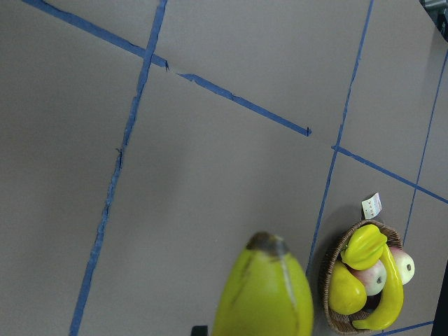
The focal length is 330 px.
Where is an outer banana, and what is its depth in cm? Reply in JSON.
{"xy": [267, 301], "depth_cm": 13.0}
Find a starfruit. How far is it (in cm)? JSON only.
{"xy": [362, 252], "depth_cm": 58.0}
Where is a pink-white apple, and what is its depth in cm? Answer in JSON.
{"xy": [403, 260], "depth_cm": 68.7}
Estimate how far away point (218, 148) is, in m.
0.438
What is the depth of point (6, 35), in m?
0.280
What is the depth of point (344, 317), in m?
0.653
